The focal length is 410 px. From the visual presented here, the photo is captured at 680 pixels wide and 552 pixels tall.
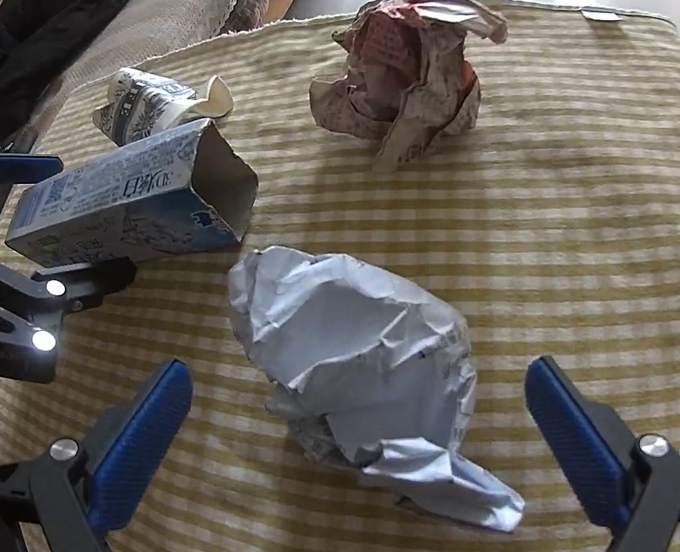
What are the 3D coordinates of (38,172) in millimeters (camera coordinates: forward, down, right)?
(190, -57, -180)

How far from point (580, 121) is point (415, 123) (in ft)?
0.276

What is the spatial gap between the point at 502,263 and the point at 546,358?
0.054 meters

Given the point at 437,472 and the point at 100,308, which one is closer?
the point at 437,472

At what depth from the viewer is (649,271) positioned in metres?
0.126

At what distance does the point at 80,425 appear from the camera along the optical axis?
0.169m

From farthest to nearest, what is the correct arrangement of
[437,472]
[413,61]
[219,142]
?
[219,142], [413,61], [437,472]

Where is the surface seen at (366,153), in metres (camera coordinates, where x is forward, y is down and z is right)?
(0.185, -0.057, 0.012)

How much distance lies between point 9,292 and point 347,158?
0.157 metres

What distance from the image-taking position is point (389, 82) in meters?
0.142

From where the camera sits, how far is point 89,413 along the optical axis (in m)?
0.171

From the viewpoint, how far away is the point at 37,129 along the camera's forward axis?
0.454 meters

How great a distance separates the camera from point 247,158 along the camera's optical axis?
0.207 metres

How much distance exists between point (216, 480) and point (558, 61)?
0.853 feet

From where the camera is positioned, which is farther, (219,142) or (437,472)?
(219,142)

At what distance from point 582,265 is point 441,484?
0.100 metres

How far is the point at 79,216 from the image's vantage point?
0.517 feet

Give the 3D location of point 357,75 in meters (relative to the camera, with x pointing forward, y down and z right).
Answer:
(0.154, -0.082, 0.007)

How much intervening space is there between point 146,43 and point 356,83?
487 millimetres

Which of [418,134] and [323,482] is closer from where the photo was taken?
[323,482]

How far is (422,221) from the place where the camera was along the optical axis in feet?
0.535

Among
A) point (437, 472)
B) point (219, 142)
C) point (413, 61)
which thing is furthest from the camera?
point (219, 142)

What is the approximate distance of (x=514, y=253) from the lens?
5.77 inches
